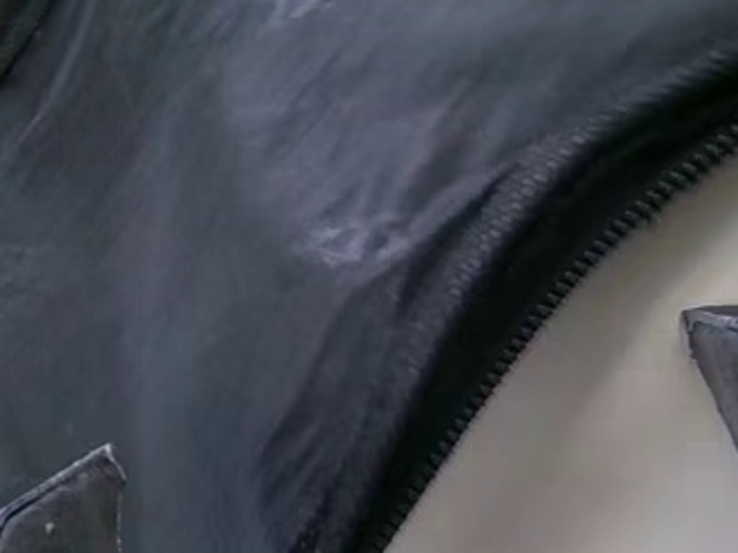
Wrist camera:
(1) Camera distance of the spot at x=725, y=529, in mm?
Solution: 101 millimeters
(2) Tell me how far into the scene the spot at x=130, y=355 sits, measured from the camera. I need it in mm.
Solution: 131 millimeters
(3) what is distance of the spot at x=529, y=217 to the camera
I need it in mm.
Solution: 101 millimeters
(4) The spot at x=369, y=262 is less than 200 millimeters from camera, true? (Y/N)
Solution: Y
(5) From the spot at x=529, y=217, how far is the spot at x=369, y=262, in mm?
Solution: 20 millimeters
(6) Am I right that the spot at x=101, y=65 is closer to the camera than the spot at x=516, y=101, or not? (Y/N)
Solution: N
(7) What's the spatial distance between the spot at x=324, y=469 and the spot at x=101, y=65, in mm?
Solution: 88 millimeters
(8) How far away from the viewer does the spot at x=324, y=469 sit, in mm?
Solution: 114 millimeters
